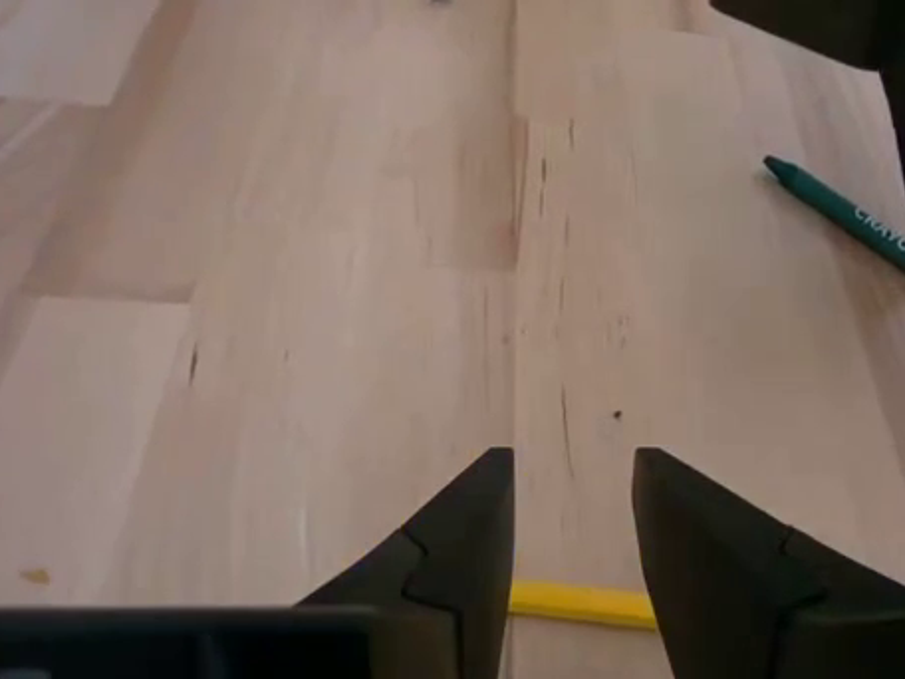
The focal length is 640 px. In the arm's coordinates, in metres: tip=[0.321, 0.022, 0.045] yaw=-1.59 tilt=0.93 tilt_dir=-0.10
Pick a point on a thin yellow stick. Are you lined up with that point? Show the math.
Thin yellow stick: at (576, 600)
Going straight down, the gripper lands at: (542, 564)
Offset right in the picture ≈ 0.007 m
Offset up in the picture ≈ -0.009 m
Picture right, in the arm's axes = (cos(yaw), sin(yaw)) = (cos(-1.59), sin(-1.59)) = (-0.019, -1.000)
Picture up, in the arm's axes = (-sin(yaw), cos(yaw)) = (1.000, -0.019)
Move = offset right · picture right + offset up · picture up = 0.007 · (-0.019, -1.000) + (-0.009) · (1.000, -0.019) = (-0.009, -0.007) m
Goal = tip + move = (0.321, 0.022) + (-0.009, -0.007) = (0.312, 0.015) m
Length of the move = √((-0.009)² + (-0.007)²) = 0.011 m
Lined up (within 0.02 m)? 0.011 < 0.02, so yes
